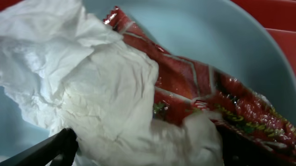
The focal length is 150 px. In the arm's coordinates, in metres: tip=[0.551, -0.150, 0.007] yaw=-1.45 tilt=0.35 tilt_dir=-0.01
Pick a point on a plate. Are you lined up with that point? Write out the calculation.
Plate: at (199, 27)
Where the gripper would land: (146, 136)
Error right in the image ≈ 0.033 m
Error up in the image ≈ 0.069 m
Image right, in the arm's axes = (cos(yaw), sin(yaw)) = (cos(-1.45), sin(-1.45)) = (0.121, -0.993)
Image up, in the arm's axes = (-sin(yaw), cos(yaw)) = (0.993, 0.121)
Move = error right * image right + error up * image up = 0.033 * (0.121, -0.993) + 0.069 * (0.993, 0.121) = (0.073, -0.024) m
Target = tip + move = (0.551, -0.150) + (0.073, -0.024) = (0.624, -0.174) m
Distance to move = sqrt(0.073^2 + (-0.024)^2) = 0.077 m
Lined up (within 0.02 m)? 0.077 >= 0.02, so no
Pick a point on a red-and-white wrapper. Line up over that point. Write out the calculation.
Red-and-white wrapper: at (203, 92)
Where the gripper would land: (146, 136)
Error right in the image ≈ 0.035 m
Error up in the image ≈ 0.028 m
Image right, in the arm's axes = (cos(yaw), sin(yaw)) = (cos(-1.45), sin(-1.45)) = (0.121, -0.993)
Image up, in the arm's axes = (-sin(yaw), cos(yaw)) = (0.993, 0.121)
Move = error right * image right + error up * image up = 0.035 * (0.121, -0.993) + 0.028 * (0.993, 0.121) = (0.032, -0.031) m
Target = tip + move = (0.551, -0.150) + (0.032, -0.031) = (0.583, -0.181) m
Distance to move = sqrt(0.032^2 + (-0.031)^2) = 0.045 m
Lined up before moving (within 0.02 m)? 0.045 >= 0.02, so no
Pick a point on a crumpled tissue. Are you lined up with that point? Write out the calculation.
Crumpled tissue: at (92, 87)
Where the gripper would land: (146, 136)
Error right in the image ≈ -0.031 m
Error up in the image ≈ 0.031 m
Image right, in the arm's axes = (cos(yaw), sin(yaw)) = (cos(-1.45), sin(-1.45)) = (0.121, -0.993)
Image up, in the arm's axes = (-sin(yaw), cos(yaw)) = (0.993, 0.121)
Move = error right * image right + error up * image up = -0.031 * (0.121, -0.993) + 0.031 * (0.993, 0.121) = (0.027, 0.035) m
Target = tip + move = (0.551, -0.150) + (0.027, 0.035) = (0.578, -0.115) m
Distance to move = sqrt(0.027^2 + 0.035^2) = 0.044 m
Lined up (within 0.02 m)? 0.044 >= 0.02, so no
